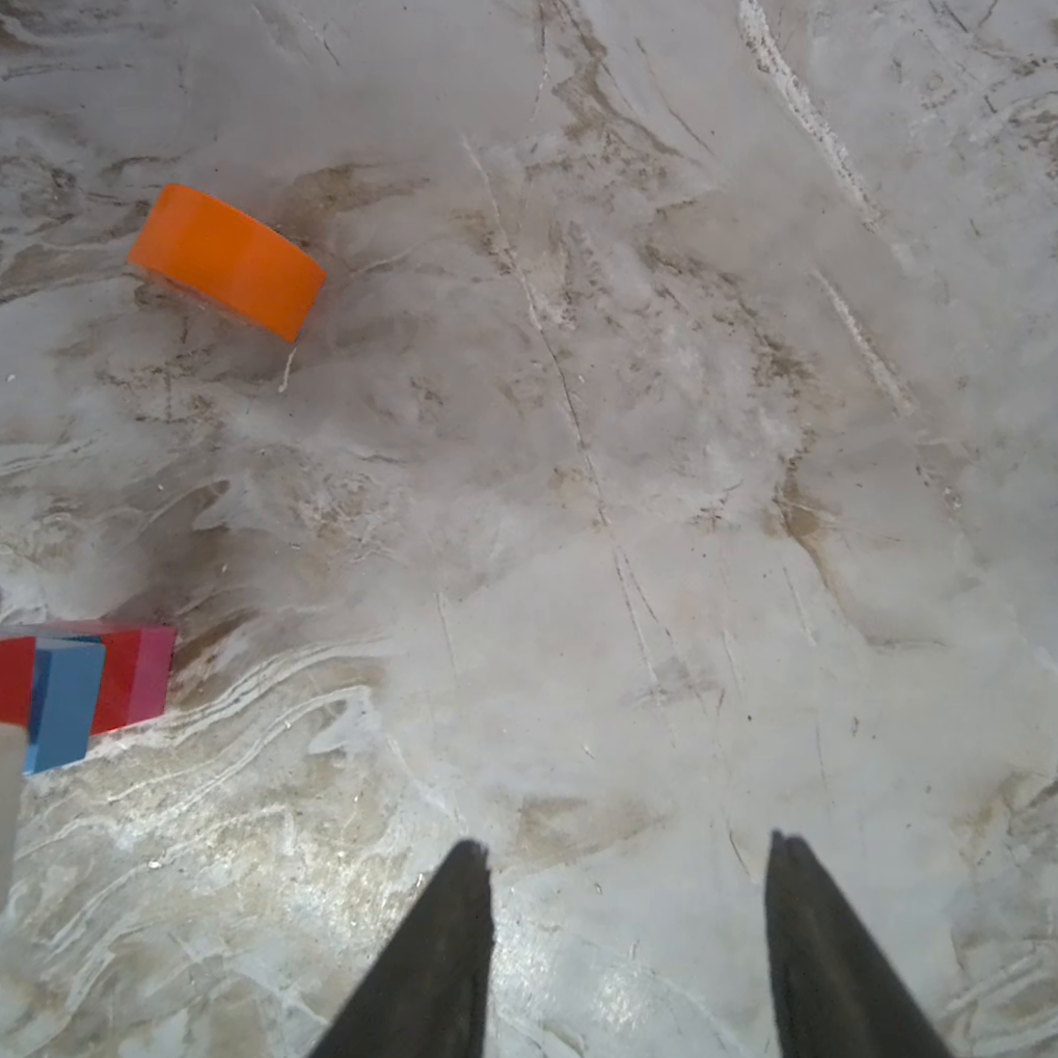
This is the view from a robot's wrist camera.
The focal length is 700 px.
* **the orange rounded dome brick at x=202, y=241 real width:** 0.031m
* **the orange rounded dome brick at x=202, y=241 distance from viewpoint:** 0.254m
